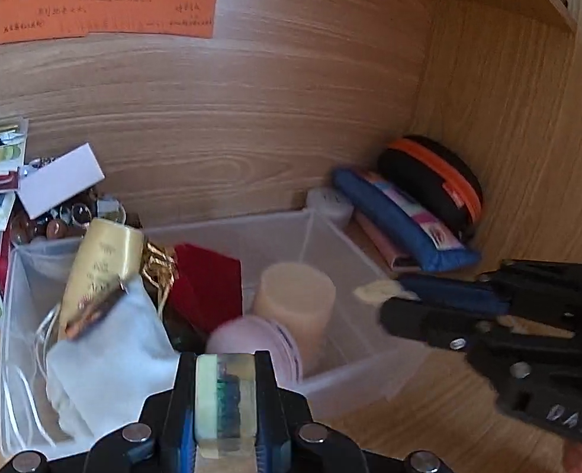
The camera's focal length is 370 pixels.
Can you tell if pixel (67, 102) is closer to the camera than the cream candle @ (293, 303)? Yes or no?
No.
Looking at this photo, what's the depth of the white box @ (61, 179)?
Maybe 24.3 centimetres.
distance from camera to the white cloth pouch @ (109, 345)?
Around 15.9 centimetres.
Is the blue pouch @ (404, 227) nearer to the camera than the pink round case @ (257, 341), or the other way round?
It's the pink round case.
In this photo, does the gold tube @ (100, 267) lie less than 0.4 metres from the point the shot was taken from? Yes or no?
Yes.
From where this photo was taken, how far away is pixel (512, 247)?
Pixel (512, 247) sits about 40.6 centimetres away.
